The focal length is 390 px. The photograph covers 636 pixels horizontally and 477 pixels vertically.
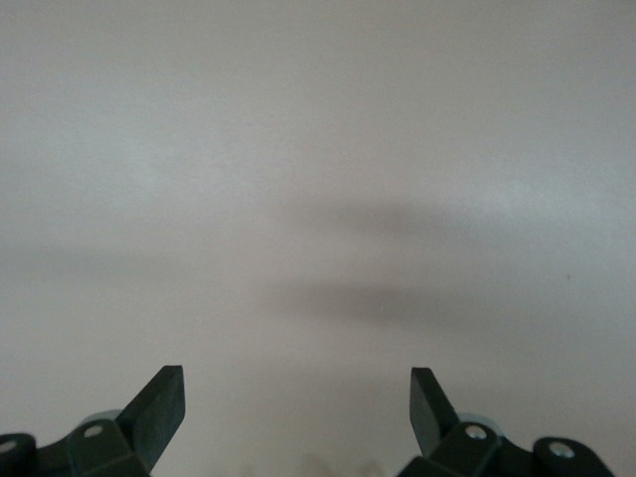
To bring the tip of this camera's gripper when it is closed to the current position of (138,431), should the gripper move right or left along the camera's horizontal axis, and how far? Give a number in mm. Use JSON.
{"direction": "left", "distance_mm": 45}

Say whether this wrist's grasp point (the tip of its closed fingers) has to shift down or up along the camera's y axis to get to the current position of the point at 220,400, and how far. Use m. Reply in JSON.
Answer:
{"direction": "down", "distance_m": 0.105}

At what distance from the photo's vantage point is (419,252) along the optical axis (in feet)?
1.308

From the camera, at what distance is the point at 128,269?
38.2 centimetres

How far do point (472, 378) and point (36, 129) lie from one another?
50.7 centimetres

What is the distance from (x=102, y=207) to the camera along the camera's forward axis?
372 millimetres

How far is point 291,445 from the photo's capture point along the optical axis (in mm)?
418

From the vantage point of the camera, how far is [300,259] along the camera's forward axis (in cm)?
39.1

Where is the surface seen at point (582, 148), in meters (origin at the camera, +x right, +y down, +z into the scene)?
(0.271, -0.097, 0.394)

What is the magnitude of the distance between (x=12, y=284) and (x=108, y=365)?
122 millimetres

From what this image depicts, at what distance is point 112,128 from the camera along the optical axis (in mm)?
363

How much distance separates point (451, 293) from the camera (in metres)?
0.407

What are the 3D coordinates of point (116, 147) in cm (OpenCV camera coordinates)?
(-19.5, -9.1, 36.5)

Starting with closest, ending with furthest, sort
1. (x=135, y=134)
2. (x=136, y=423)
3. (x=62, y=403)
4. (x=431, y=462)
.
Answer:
(x=431, y=462)
(x=136, y=423)
(x=135, y=134)
(x=62, y=403)

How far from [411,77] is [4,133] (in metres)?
0.389

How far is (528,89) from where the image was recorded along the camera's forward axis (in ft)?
1.256

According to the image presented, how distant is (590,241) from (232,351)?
1.306 feet

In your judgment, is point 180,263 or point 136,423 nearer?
point 136,423

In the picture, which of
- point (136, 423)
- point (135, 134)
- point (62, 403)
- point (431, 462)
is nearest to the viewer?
point (431, 462)

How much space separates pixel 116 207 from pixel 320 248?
8.00 inches

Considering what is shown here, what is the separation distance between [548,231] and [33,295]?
53.0cm

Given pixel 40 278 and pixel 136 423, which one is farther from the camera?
pixel 40 278

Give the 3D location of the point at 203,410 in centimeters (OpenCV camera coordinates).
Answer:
(-12.5, 17.8, 40.7)

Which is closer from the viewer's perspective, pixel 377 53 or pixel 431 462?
pixel 431 462

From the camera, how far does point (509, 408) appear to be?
0.429 meters

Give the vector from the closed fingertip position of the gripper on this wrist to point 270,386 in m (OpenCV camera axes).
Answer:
(-0.043, 0.090, 0.243)

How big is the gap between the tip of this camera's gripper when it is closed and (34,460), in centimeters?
9.2
